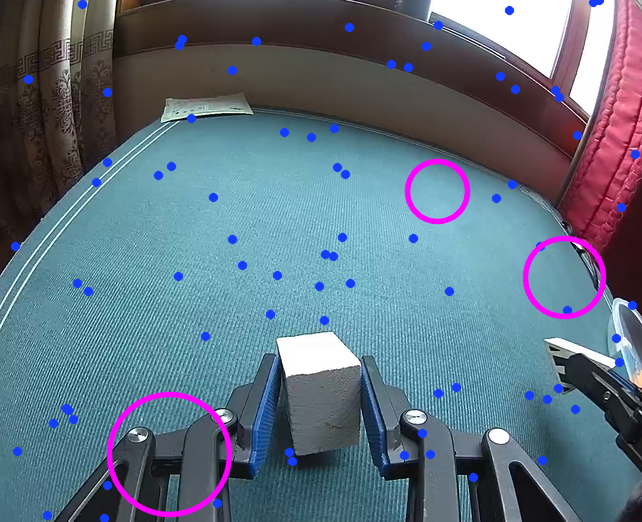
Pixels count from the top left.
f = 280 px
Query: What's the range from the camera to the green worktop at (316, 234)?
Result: 220 mm.
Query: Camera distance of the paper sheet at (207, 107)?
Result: 386 mm.
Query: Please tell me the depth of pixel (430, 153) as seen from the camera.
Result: 434 mm.
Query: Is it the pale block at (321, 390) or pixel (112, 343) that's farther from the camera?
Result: Pixel (112, 343).
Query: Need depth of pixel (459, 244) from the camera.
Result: 256 mm.
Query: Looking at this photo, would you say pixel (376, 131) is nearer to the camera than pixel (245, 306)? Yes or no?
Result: No.
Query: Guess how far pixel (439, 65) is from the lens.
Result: 403 mm.
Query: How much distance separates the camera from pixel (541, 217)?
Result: 393 mm.
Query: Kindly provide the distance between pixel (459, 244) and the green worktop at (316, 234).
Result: 144 mm.
